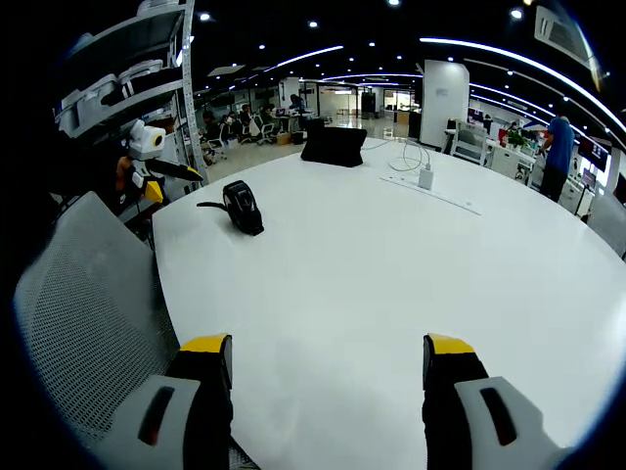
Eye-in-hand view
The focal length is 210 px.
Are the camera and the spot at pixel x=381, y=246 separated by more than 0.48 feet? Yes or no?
yes
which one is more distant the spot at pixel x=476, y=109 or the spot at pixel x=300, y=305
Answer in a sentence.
Seen from the camera, of the spot at pixel x=476, y=109 and the spot at pixel x=300, y=305 the further one is the spot at pixel x=476, y=109.
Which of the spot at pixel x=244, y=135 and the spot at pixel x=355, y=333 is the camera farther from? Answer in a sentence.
Out of the spot at pixel x=244, y=135 and the spot at pixel x=355, y=333, the one further from the camera is the spot at pixel x=244, y=135.
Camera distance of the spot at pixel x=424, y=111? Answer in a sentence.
Looking through the camera, the spot at pixel x=424, y=111 is about 13.8 feet away.
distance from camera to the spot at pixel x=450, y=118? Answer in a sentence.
The distance from the camera to the spot at pixel x=450, y=118 is 12.6 feet.
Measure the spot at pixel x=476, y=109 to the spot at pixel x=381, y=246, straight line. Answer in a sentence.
The segment joining the spot at pixel x=476, y=109 and the spot at pixel x=381, y=246 has a length of 21.7 feet.
